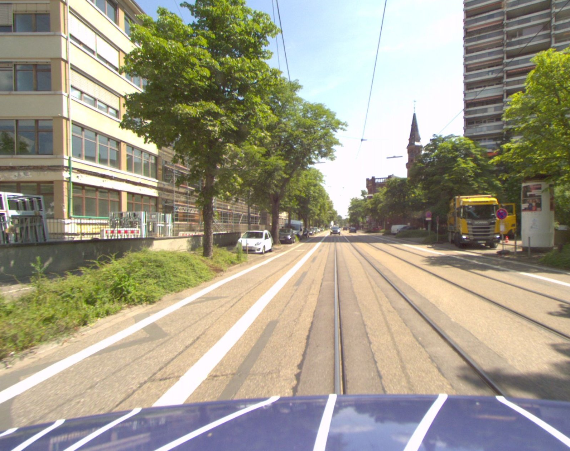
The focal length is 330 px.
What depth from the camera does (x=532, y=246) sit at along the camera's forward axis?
622 inches

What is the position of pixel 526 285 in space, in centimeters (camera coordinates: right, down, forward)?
(681, 169, 819)

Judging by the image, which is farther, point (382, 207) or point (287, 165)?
point (382, 207)

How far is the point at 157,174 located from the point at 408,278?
31236 millimetres

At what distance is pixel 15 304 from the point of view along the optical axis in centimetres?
704

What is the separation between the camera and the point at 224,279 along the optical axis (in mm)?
11551

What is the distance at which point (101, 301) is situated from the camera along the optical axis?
682 centimetres

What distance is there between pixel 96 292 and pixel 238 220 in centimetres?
5587

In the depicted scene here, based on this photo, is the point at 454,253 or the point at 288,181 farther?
the point at 288,181

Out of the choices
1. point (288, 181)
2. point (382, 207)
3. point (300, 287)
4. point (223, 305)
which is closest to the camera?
point (223, 305)

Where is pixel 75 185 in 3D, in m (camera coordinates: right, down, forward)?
(-14.21, -2.77, 25.29)

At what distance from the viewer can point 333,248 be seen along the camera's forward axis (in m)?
23.2

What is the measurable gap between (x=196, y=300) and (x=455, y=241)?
21.4 meters

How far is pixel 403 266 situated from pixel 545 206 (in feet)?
31.0

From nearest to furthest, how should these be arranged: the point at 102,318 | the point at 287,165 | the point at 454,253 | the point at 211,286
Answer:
the point at 102,318, the point at 211,286, the point at 454,253, the point at 287,165

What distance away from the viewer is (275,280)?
34.0 ft

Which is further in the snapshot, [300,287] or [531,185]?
[531,185]

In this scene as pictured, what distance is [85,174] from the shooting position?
26066mm

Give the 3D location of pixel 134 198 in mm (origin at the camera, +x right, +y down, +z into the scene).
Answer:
(-13148, -2433, 31954)

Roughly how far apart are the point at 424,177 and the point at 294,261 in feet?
69.1

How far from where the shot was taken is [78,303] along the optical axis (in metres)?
6.64

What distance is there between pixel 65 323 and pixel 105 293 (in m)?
1.30

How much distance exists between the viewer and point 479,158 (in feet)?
92.0
